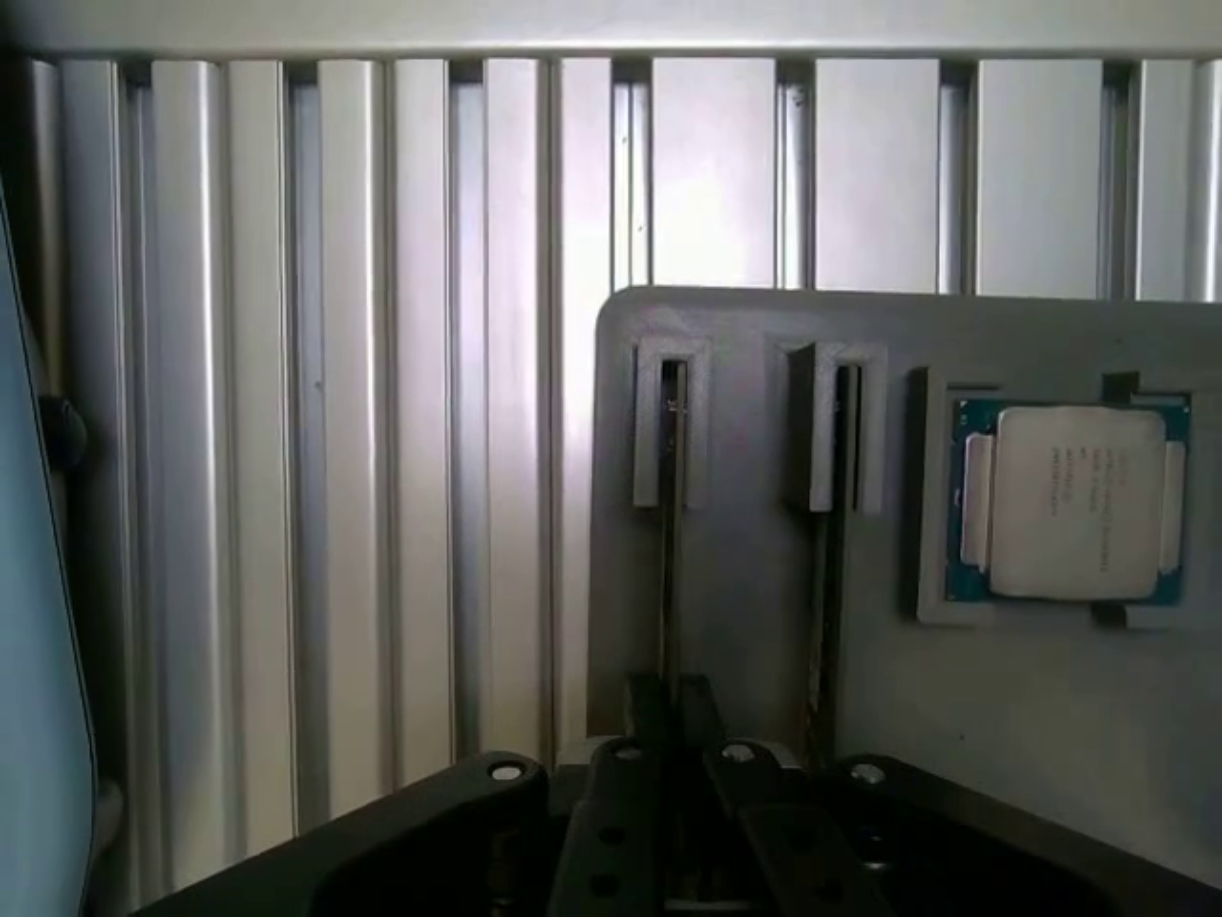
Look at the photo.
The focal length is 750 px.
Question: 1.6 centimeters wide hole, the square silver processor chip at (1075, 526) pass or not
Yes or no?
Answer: No.

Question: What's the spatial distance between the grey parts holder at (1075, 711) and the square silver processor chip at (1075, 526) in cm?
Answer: 5.0

